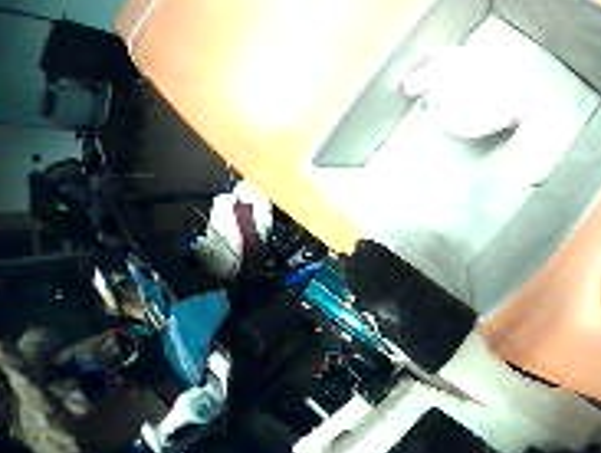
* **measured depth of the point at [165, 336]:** 67.4 cm
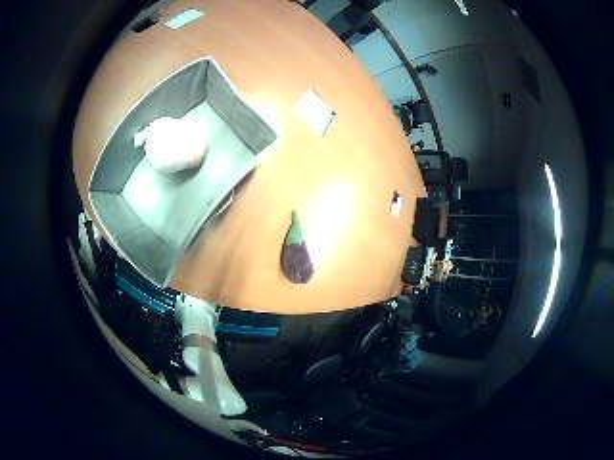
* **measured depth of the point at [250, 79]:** 33.4 cm
